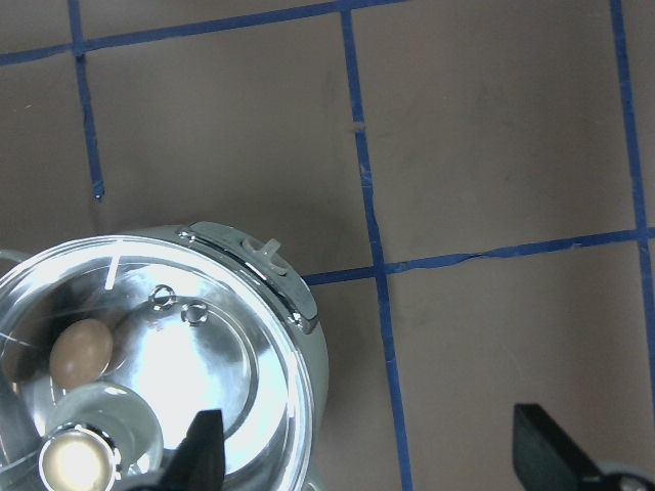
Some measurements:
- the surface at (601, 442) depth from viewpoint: 42.8 cm
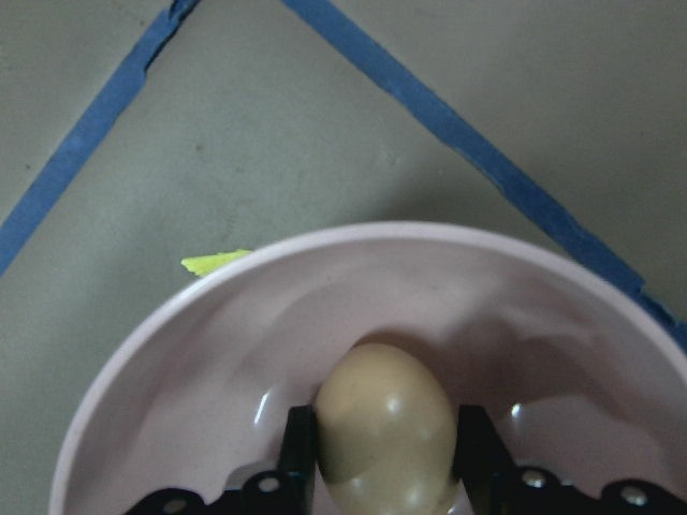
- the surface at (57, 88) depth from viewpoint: 16.1 cm
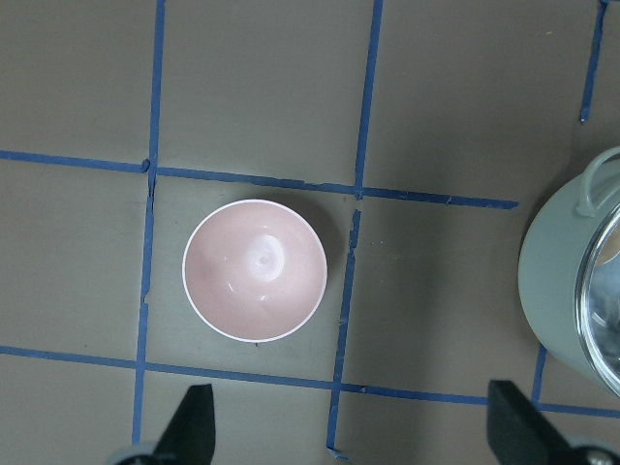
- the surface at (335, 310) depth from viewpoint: 53.1 cm
